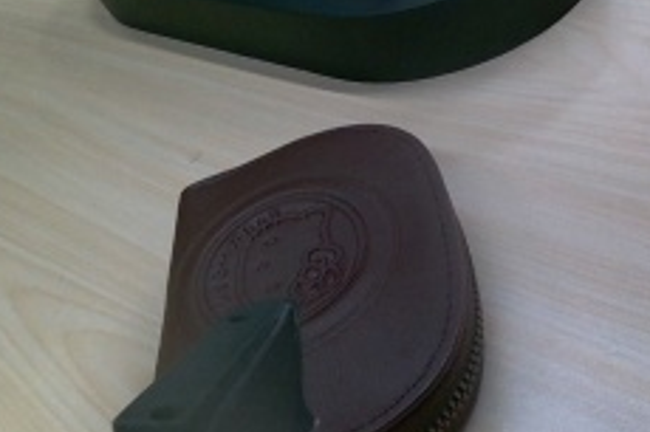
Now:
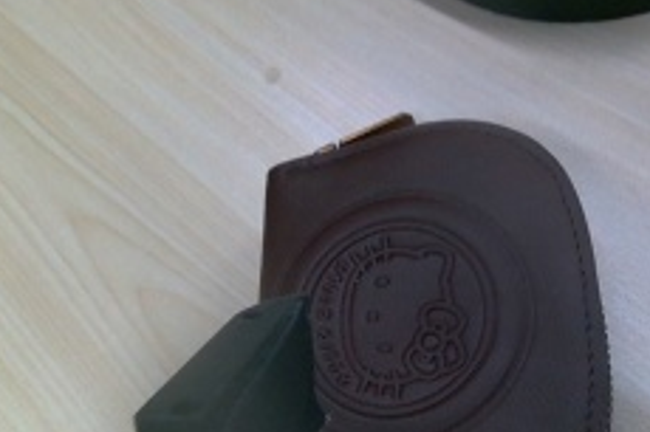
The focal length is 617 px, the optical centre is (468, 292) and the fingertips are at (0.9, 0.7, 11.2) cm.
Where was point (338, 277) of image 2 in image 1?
[233, 246]
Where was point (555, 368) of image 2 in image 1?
[419, 269]
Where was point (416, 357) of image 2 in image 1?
[300, 287]
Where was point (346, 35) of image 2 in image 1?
[256, 119]
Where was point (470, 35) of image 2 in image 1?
[354, 100]
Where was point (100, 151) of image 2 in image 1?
[42, 237]
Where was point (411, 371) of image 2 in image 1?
[295, 298]
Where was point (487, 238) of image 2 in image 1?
[359, 193]
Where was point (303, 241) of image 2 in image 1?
[204, 231]
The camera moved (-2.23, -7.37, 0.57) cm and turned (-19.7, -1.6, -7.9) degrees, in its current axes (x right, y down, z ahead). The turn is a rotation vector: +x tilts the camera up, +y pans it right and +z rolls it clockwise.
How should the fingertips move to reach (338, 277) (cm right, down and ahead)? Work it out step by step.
In image 1: (233, 246)
Lens distortion: small
Without the rotation = (233, 246) rotated by (19.7, 1.6, 7.9) degrees = (255, -15)
Disparity in y = -15 − 277 = -292 px
Pixels from centre = -15 − 292 = -307 px
Depth = (focal length × move down − pixels from centre × move ahead) ÷ disparity = (617 × (-7.37) − (-307) × 0.57) ÷ (-292) = (-4547.29 − (-174.99)) ÷ (-292) = -4372.3 ÷ (-292) = 15.0 cm
Right of the camera = (x − centre x) × depth ÷ focal length = (338 − 468) × 15.0 ÷ 617 = -3.2 cm
Down from the camera = (y − centre y) × depth ÷ focal length = (277 − 292) × 15.0 ÷ 617 = -0.4 cm
From the fingertips = (right, down, depth) − fingertips = (-3.2, -0.4, 15.0) − (0.9, 0.7, 11.2) = (-4.1, -1.1, 3.8) cm
Would the fingertips close on that exact spot? no
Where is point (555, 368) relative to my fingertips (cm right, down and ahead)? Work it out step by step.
In image 1: (419, 269)
Lens distortion: small
Without the rotation = (419, 269) rotated by (19.7, 1.6, 7.9) degrees = (453, 40)
Disparity in y = 40 − 368 = -328 px
Pixels from centre = 40 − 292 = -252 px
Depth = (focal length × move down − pixels from centre × move ahead) ÷ disparity = (617 × (-7.37) − (-252) × 0.57) ÷ (-328) = (-4547.29 − (-143.64)) ÷ (-328) = -4403.65 ÷ (-328) = 13.4 cm
Right of the camera = (x − centre x) × depth ÷ focal length = (555 − 468) × 13.4 ÷ 617 = 1.9 cm
Down from the camera = (y − centre y) × depth ÷ focal length = (368 − 292) × 13.4 ÷ 617 = 1.7 cm
From the fingertips = (right, down, depth) − fingertips = (1.9, 1.7, 13.4) − (0.9, 0.7, 11.2) = (1.0, 1.0, 2.2) cm
Would the fingertips close on that exact spot? no
